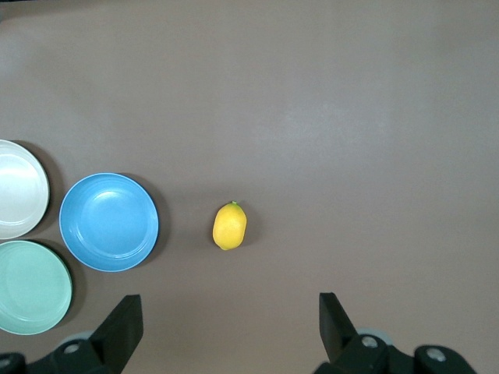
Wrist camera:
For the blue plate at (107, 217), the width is 19.5 cm.
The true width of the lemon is 5.6 cm.
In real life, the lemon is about 9.3 cm long.
